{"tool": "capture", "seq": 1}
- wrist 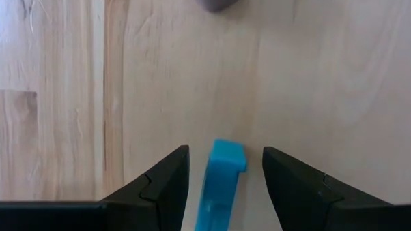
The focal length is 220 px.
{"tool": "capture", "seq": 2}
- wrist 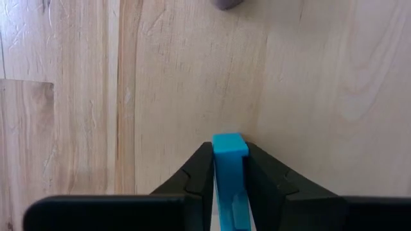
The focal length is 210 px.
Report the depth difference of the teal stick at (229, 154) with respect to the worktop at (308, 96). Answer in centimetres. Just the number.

-2.7

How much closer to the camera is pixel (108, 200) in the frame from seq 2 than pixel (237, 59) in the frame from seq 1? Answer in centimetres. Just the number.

8.6

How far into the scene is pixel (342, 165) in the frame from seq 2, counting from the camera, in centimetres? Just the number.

12.1

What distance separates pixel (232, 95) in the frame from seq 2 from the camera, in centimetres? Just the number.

12.2

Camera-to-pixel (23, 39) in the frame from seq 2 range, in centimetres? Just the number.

12.8

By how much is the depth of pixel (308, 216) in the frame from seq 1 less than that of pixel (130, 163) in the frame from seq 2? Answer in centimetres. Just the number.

6.6

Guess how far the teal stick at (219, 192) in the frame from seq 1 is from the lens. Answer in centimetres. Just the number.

10.0

